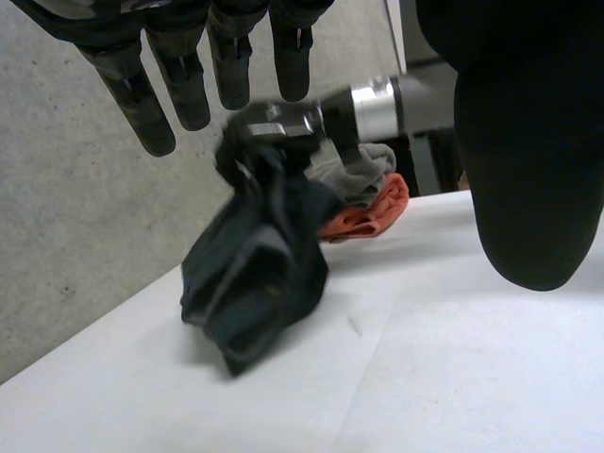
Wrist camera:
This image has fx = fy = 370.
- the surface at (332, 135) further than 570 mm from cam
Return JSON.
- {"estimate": false}
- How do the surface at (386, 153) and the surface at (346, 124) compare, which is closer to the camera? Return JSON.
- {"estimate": "surface at (346, 124)"}
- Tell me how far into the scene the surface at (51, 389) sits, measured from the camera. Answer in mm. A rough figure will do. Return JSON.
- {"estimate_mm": 476}
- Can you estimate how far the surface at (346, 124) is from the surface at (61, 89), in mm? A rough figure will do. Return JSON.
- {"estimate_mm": 563}
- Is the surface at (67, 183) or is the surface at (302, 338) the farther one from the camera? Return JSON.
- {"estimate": "surface at (67, 183)"}
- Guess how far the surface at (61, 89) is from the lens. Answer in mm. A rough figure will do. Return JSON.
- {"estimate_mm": 657}
